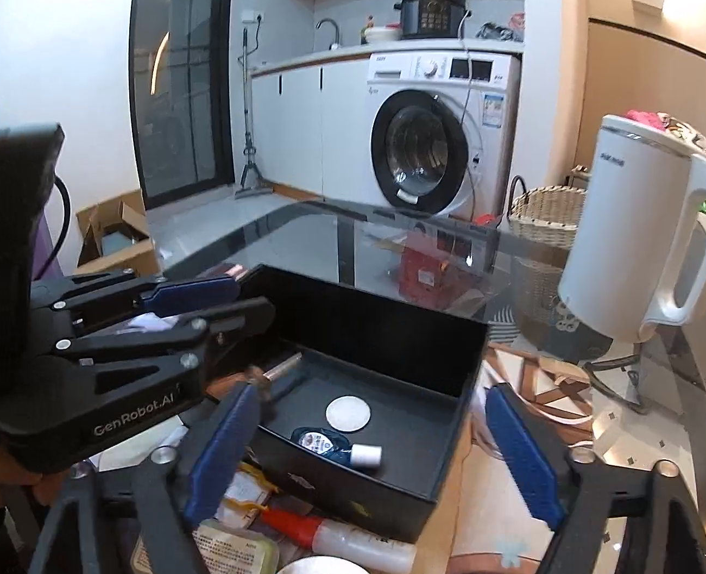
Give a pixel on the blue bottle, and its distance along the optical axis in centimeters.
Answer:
(328, 442), 19.7 centimeters

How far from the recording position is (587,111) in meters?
1.07

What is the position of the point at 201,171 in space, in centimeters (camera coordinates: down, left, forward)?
(-88.4, 116.3, 225.1)

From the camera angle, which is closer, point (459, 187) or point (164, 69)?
point (459, 187)

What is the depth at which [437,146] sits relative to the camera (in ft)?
4.21

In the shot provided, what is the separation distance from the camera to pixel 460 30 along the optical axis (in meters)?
0.97

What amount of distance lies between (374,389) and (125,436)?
0.19 m

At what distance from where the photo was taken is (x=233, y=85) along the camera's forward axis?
6.658 feet

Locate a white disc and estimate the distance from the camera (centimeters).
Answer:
(348, 413), 22.6 centimeters

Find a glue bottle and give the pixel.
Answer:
(341, 540)

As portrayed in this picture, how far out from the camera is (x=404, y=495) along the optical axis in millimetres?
110

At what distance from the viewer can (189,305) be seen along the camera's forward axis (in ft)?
0.51

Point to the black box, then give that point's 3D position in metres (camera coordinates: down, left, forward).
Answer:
[461, 355], at (0.046, -0.073, 0.215)

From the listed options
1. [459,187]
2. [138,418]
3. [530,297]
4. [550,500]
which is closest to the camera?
[550,500]

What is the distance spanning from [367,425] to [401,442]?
0.03 metres

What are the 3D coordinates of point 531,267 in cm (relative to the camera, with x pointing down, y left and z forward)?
(-3.5, -29.1, 48.8)

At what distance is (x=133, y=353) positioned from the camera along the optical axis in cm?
10.0

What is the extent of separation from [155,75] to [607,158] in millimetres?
2528

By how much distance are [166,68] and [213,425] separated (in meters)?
2.57

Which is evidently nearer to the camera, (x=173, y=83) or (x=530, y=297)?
(x=530, y=297)

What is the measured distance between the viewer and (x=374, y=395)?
0.794 ft
